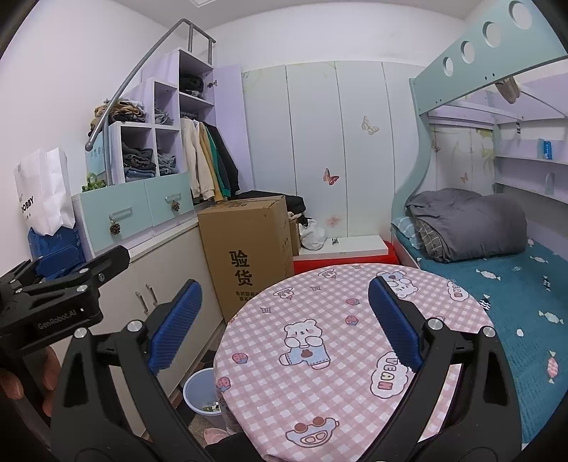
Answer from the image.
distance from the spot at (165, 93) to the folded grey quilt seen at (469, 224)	80.3 inches
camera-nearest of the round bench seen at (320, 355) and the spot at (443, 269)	the round bench seen at (320, 355)
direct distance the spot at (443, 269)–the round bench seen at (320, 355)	39.3 inches
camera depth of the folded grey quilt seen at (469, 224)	36.5 inches
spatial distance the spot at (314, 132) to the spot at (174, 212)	45.9 inches
